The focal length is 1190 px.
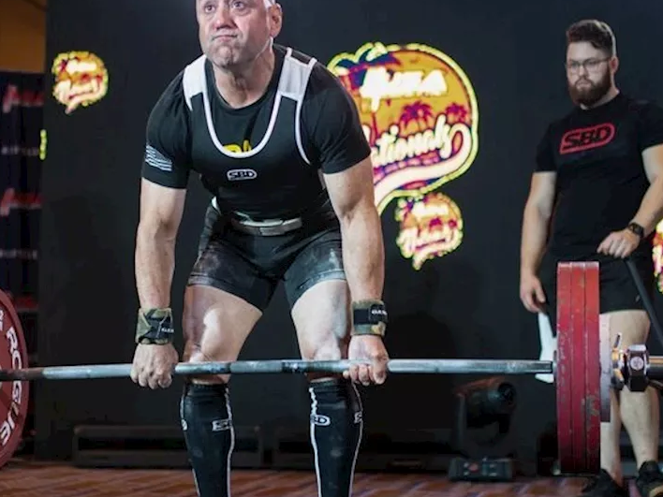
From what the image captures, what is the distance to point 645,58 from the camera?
516 cm

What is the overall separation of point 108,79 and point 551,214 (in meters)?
2.36

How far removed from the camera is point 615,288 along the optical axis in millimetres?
3857

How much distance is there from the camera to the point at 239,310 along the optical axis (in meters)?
2.74

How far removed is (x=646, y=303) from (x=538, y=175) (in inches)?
28.3

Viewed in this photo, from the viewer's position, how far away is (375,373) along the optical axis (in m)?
2.43

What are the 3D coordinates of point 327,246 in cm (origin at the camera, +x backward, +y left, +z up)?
(-272, 1, 0)

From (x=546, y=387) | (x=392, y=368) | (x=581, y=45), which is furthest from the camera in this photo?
(x=546, y=387)

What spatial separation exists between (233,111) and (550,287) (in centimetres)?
190

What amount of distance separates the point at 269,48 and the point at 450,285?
279cm

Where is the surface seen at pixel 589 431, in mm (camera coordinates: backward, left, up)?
(-2306, -492, -351)

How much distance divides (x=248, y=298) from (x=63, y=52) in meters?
3.24

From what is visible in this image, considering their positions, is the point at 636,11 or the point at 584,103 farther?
the point at 636,11

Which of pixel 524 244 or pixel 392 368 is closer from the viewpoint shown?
pixel 392 368

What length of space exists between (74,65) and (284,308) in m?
1.55

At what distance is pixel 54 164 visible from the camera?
562 centimetres

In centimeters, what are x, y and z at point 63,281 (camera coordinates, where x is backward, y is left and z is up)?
(-554, 127, -15)

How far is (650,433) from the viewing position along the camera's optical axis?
3.85 metres

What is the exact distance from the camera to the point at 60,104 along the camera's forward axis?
5.61 m

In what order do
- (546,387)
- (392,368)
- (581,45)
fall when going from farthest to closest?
1. (546,387)
2. (581,45)
3. (392,368)

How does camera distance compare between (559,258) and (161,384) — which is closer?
(161,384)

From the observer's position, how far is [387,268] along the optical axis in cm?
529

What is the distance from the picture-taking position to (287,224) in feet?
8.98
